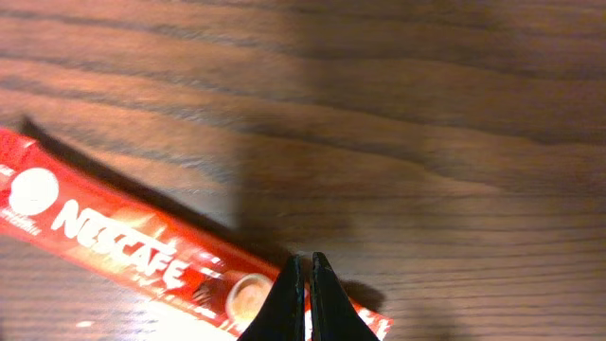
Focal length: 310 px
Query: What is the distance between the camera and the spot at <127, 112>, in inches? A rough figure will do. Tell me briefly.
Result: Looking through the camera, the spot at <127, 112> is about 5 inches away.
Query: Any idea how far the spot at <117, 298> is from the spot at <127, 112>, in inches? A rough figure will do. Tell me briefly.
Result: The real-world distance between the spot at <117, 298> and the spot at <127, 112> is approximately 3 inches.
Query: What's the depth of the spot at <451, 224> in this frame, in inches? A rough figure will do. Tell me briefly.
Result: Measured from the camera, the spot at <451, 224> is 5 inches away.
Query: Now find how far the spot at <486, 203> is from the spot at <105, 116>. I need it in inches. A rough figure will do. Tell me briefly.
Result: The straight-line distance between the spot at <105, 116> and the spot at <486, 203> is 6 inches.
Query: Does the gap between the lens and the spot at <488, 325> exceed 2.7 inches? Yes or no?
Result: yes
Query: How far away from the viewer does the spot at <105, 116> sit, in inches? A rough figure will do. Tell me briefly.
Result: The camera is separated from the spot at <105, 116> by 5 inches.
